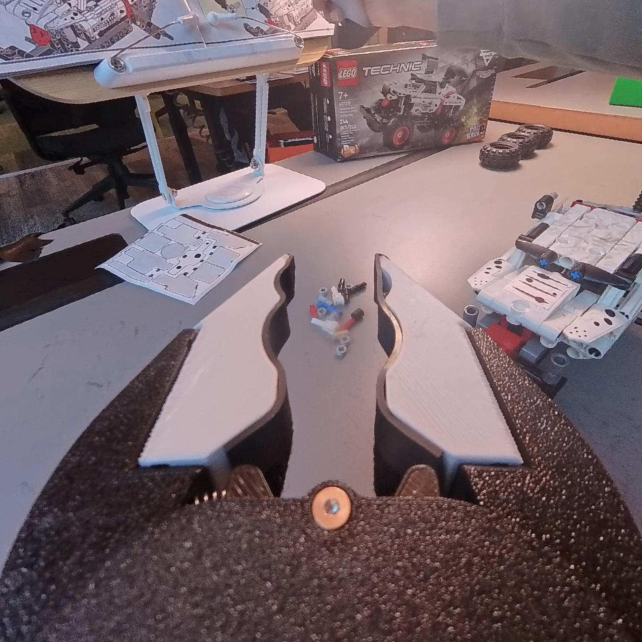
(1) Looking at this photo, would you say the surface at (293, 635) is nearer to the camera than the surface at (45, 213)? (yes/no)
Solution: yes
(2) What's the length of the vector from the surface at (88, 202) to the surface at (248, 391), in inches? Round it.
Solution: roughly 99 inches
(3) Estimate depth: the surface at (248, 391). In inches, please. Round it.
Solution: roughly 3 inches
